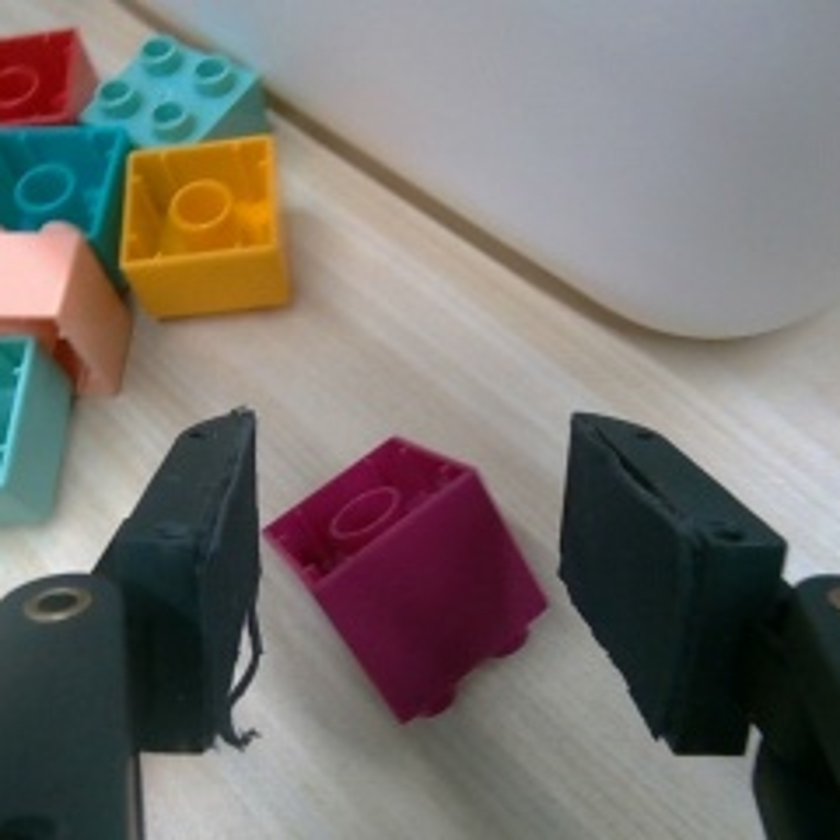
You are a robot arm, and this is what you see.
Operator: Starting at the red block @ (15, 92) in the picture, which horizontal direction leads away from the yellow-orange block @ (201, 222), left or right?
1. left
2. right
Robot: 1. left
Operator: Would nudging the pink block @ (22, 302) rightward in the camera's view give it more room from the yellow-orange block @ (201, 222)?
1. yes
2. no
Robot: 2. no
Operator: Seen from the camera, in which direction would pushing the red block @ (15, 92) sideways never bring it nearer to the light teal block @ (176, 89): left or right?
1. left
2. right
Robot: 1. left
Operator: Pushing the magenta block @ (407, 565) away from the light teal block @ (176, 89): left or right, camera view?
1. right
2. left
Robot: 1. right
